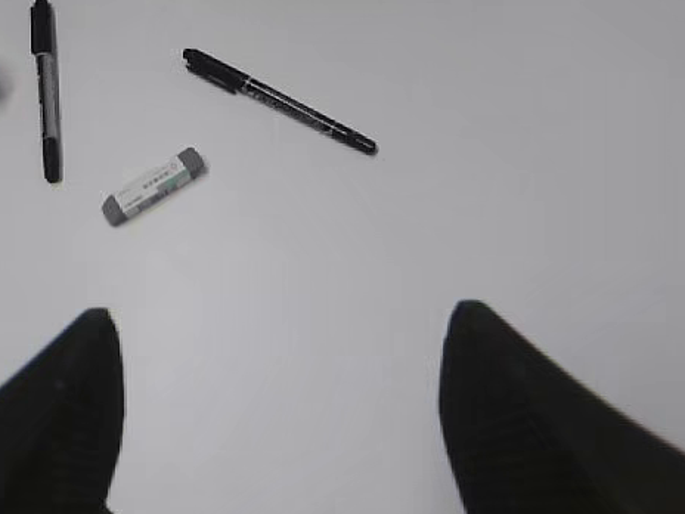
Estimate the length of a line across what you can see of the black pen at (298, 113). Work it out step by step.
Actual size ≈ 13.7 cm
Edges: (183, 56), (376, 152)
Size in pixels = √((376 − 183)² + (152 − 56)²) = 216 px
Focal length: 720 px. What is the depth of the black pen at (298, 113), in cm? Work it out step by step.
Depth = focal length × actual size / size in pixels = 720 × 13.7 / 216 = 45.7 cm
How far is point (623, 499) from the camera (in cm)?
6.8
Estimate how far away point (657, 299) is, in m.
0.381
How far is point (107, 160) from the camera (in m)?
0.441
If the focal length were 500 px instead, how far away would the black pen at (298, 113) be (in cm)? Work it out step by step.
Depth = focal length × actual size / size in pixels = 500 × 13.7 / 216 = 31.7 cm
